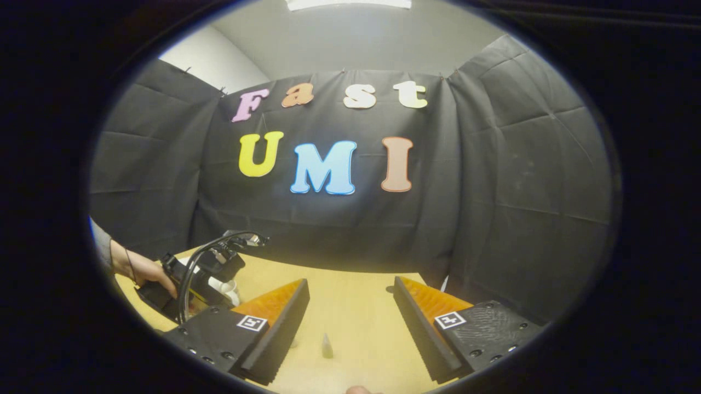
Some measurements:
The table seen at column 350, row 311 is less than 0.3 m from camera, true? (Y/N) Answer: N
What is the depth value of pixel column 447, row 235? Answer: ~74.8 cm
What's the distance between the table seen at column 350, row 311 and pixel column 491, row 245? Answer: ~59.0 cm
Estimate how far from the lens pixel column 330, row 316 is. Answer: ~40.1 cm
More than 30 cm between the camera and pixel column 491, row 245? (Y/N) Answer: Y
